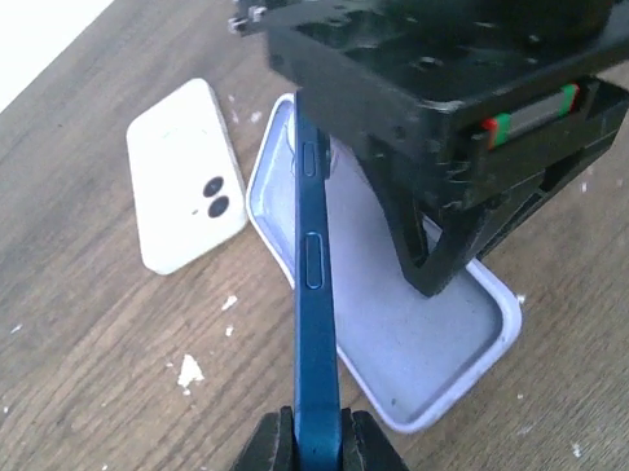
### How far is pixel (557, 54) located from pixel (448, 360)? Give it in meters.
~0.110m.

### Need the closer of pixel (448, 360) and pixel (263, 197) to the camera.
Pixel (448, 360).

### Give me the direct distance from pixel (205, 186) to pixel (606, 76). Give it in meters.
~0.226m.

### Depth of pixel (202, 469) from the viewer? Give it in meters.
~0.238m.

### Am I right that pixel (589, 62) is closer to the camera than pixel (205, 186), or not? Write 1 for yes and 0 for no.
1

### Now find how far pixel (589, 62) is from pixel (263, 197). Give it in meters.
~0.180m.

